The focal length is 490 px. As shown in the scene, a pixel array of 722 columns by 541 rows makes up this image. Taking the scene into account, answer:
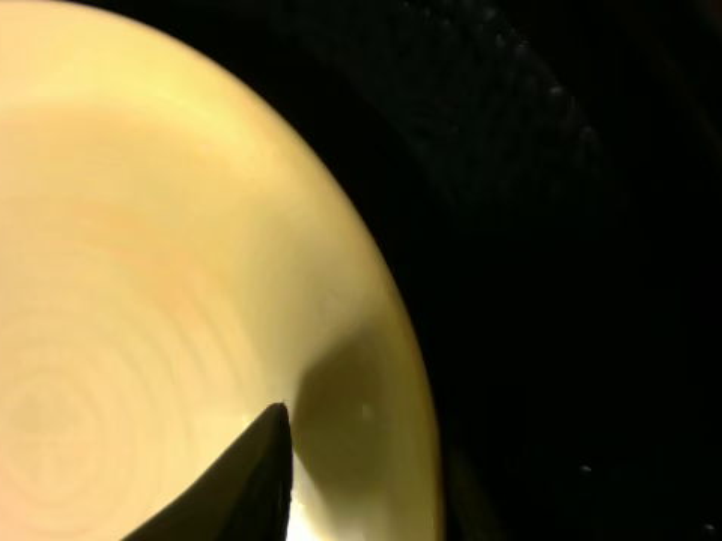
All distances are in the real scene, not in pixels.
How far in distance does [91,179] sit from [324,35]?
0.06 m

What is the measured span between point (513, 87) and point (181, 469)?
105 mm

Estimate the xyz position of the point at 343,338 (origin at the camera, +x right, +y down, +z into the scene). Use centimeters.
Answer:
(-0.3, 1.3, 9.5)

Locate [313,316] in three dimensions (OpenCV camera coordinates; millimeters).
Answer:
(-9, 9, 98)

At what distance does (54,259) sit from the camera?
11.1 centimetres

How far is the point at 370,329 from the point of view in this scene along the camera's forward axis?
0.300 ft

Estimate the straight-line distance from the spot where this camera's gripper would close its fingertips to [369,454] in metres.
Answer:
0.003

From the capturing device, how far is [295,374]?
10.0 centimetres

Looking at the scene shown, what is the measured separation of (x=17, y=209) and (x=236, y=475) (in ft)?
0.30

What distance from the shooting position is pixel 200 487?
0.06 m

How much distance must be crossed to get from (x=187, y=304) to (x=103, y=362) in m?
0.02

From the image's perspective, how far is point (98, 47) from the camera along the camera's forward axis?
102mm

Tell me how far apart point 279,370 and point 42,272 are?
0.201 feet

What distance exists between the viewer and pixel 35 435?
114 mm

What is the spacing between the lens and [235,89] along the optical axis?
97 millimetres

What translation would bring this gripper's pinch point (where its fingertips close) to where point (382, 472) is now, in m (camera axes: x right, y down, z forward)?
(0.005, 0.004, -0.002)

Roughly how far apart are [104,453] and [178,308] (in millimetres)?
38

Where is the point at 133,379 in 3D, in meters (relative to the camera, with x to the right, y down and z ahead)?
(-0.050, 0.024, 0.107)

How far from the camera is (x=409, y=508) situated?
90mm

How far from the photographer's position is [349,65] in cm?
9.8

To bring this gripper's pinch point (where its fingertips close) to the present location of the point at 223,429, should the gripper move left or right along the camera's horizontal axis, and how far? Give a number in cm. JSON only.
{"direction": "left", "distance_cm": 2.9}
